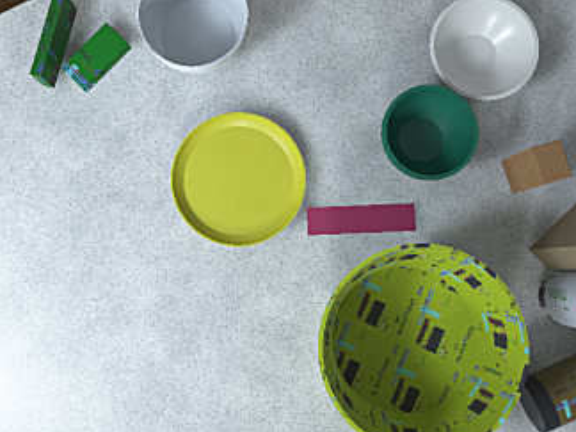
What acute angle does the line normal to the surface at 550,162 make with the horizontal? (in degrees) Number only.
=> 90
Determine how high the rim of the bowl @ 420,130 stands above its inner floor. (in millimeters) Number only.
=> 44
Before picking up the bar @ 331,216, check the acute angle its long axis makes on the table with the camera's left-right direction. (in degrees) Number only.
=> 3
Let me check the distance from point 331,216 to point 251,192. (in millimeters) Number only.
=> 83
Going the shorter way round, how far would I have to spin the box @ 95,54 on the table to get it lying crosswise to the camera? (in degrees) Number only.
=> 46
